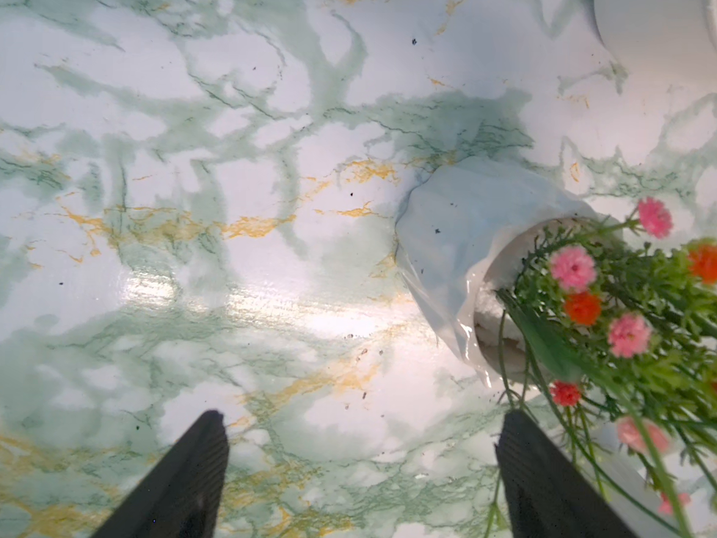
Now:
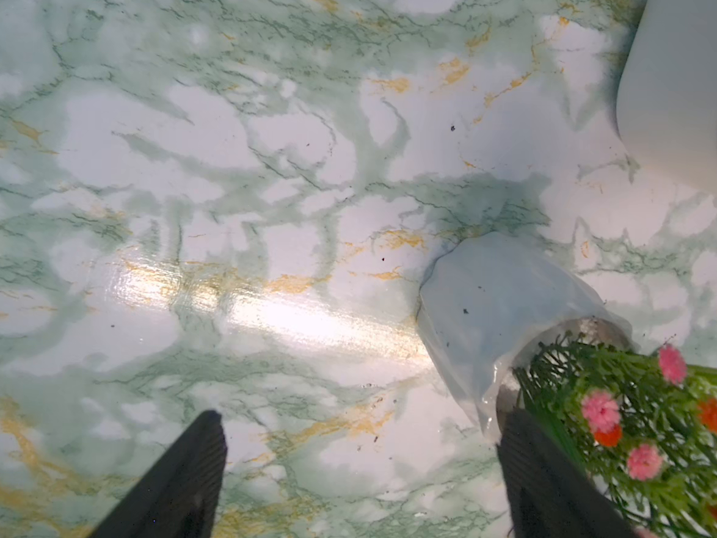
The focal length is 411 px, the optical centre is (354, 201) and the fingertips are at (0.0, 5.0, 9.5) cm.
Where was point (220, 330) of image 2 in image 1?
[180, 282]
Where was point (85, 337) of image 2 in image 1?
[32, 297]
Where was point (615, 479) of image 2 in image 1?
[605, 379]
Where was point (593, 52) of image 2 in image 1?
out of view
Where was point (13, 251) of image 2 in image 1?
out of view
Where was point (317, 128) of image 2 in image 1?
[262, 49]
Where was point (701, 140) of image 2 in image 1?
[685, 10]
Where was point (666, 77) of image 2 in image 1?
out of view
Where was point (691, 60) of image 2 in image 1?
out of view
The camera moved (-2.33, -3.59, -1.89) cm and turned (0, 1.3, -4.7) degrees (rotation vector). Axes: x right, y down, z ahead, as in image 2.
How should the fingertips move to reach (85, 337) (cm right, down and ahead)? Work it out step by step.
In image 1: (32, 297)
Lens distortion: small
Corrected for the turn = (32, 297) rotated by (0, -1.3, 4.7) degrees = (10, 271)
Disparity in x = 10 - 85 = -75 px
Pixels from centre = 10 - 354 = -344 px
Depth = (focal length · move right - pixels from centre · move ahead) / disparity = (411 · (-2.33) - (-344) · (-1.89)) / (-75) = (-957.63 - 650.16) / (-75) = -1607.79 / (-75) = 21.4 cm
Right of the camera ≈ -14.1 cm
Down from the camera ≈ 6.7 cm
From the fingertips = (right, down, depth) - fingertips = (-14.1, 6.7, 21.4) - (0.0, 5.0, 9.5) = (-14.1, 1.7, 11.9) cm
Between the fingers? no
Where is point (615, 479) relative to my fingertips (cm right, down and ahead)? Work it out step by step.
In image 1: (605, 379)
Lens distortion: small
Corrected for the turn = (605, 379) rotated by (0, -1.3, 4.7) degrees = (577, 396)
Disparity in y = 396 - 479 = -83 px
Pixels from centre = 396 - 201 = 195 px
Depth = (focal length · move down - pixels from centre · move ahead) / disparity = (411 · (-3.59) - 195 · (-1.89)) / (-83) = (-1475.49 - (-368.55)) / (-83) = -1106.94 / (-83) = 13.3 cm
Right of the camera ≈ 8.4 cm
Down from the camera ≈ 8.4 cm
From the fingertips = (right, down, depth) - fingertips = (8.4, 8.4, 13.3) - (0.0, 5.0, 9.5) = (8.4, 3.4, 3.8) cm
Between the fingers? no
